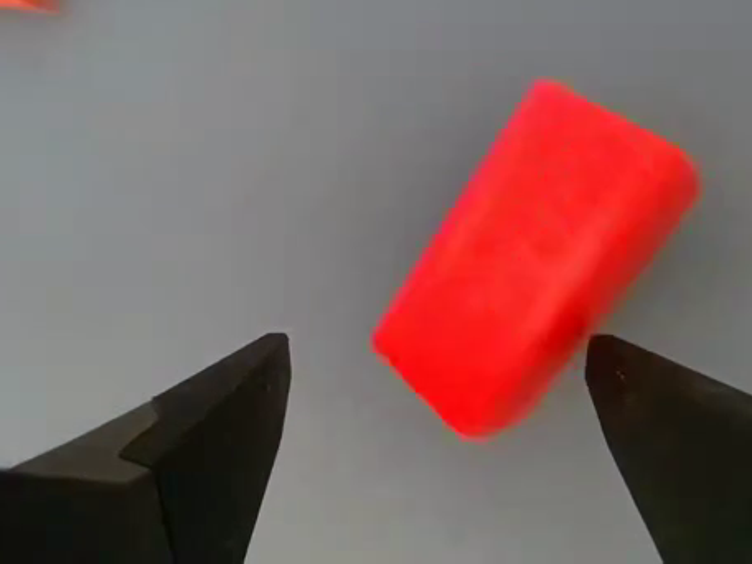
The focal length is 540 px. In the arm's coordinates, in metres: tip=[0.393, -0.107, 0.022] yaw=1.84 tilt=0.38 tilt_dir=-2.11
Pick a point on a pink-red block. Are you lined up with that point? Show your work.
Pink-red block: pixel (531, 276)
Going straight down, the gripper lands at: (443, 365)
Gap right in the picture ≈ 0.017 m
Gap up in the picture ≈ 0.018 m
Picture right, in the arm's axes = (cos(yaw), sin(yaw)) = (cos(1.84), sin(1.84)) = (-0.266, 0.964)
Picture up, in the arm's axes = (-sin(yaw), cos(yaw)) = (-0.964, -0.266)
Move = gap right × picture right + gap up × picture up = 0.017 × (-0.266, 0.964) + 0.018 × (-0.964, -0.266) = (-0.022, 0.012) m
New position = tip + move = (0.393, -0.107) + (-0.022, 0.012) = (0.371, -0.095) m
Distance to move = √((-0.022)² + 0.012²) = 0.025 m
Lined up (within 0.02 m)? 0.025 ≥ 0.02, so no
